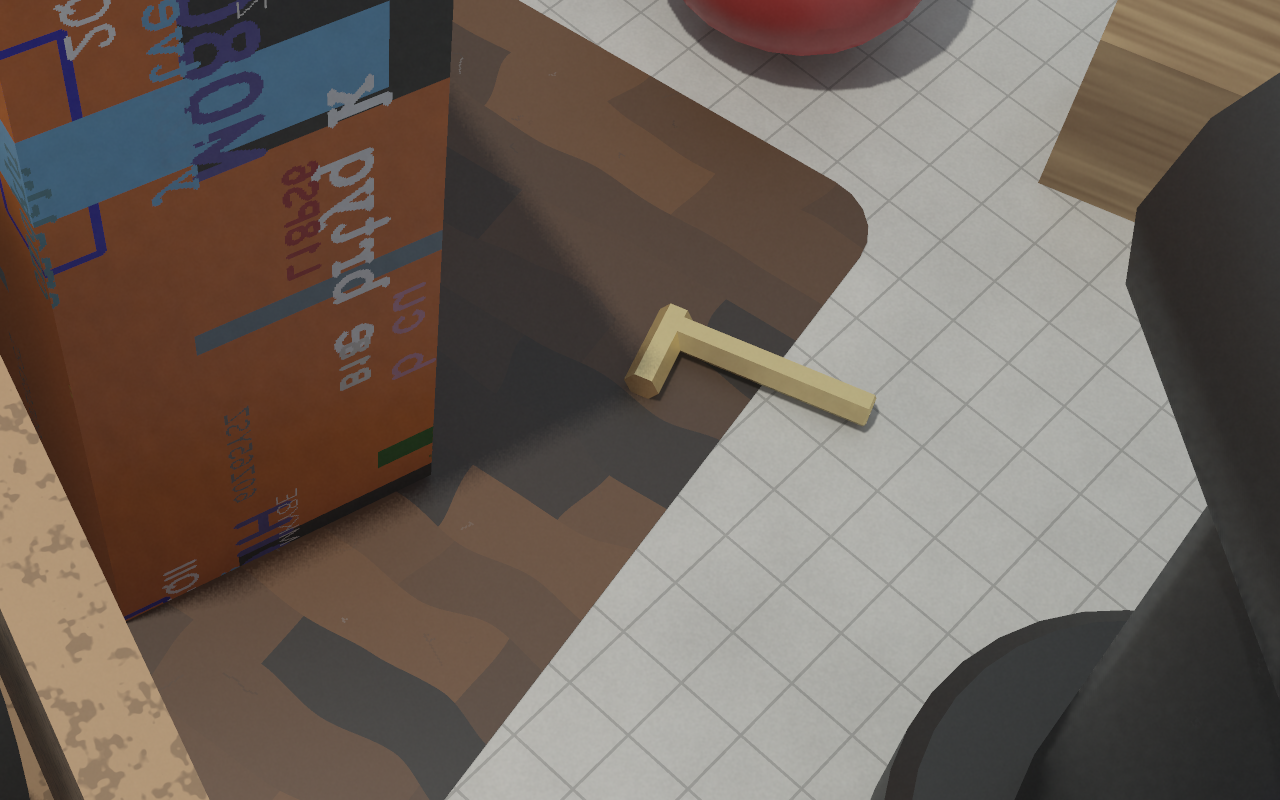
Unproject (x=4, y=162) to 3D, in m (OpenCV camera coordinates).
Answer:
(-0.085, -0.032, 0.278)

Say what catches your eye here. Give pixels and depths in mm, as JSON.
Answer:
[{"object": "block", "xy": [1158, 93], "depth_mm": 428}]

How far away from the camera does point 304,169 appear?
303 millimetres

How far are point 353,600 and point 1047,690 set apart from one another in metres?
0.129

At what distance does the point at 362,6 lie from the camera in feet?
0.925

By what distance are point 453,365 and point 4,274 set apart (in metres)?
0.115

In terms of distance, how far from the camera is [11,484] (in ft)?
0.854

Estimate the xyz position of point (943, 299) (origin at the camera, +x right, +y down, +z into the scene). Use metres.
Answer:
(0.065, -0.022, 0.442)

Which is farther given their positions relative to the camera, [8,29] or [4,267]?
[4,267]

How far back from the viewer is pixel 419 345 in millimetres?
363

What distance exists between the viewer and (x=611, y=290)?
0.434 m

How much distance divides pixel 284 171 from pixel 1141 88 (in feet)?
0.668

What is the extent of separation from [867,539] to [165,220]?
0.555ft

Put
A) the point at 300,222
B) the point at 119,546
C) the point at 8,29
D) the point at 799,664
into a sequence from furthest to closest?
the point at 799,664
the point at 119,546
the point at 300,222
the point at 8,29

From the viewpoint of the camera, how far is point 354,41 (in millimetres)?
287

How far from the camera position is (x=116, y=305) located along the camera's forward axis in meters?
0.303

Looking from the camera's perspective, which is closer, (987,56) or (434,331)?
(434,331)

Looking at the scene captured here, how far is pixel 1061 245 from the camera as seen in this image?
45.4 centimetres
